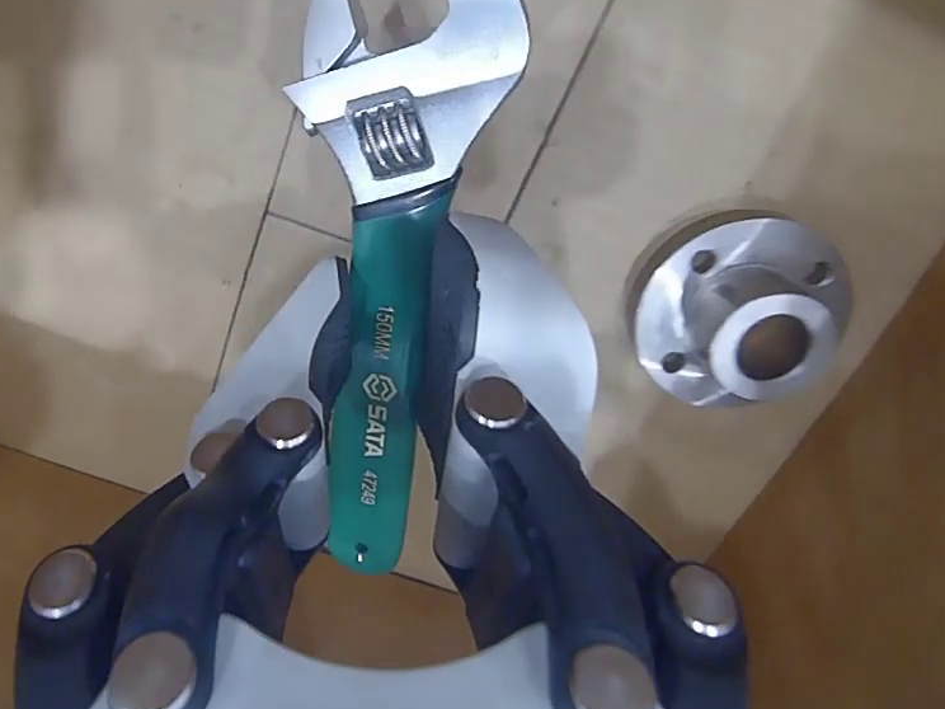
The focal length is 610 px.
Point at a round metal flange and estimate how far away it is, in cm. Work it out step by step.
Location: (744, 325)
Opposite edges: (630, 323), (852, 291)
Size in the image = √((852 - 630)² + (323 - 291)²) = 224 px
Physical size ≈ 5.9 cm
Depth = focal length · physical size / size in the image = 610 · 5.9 / 224 = 16.1 cm
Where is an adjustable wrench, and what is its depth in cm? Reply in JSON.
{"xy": [400, 128], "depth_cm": 11.3}
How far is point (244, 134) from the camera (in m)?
0.15
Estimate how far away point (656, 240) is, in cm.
15.5
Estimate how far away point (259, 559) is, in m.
0.08
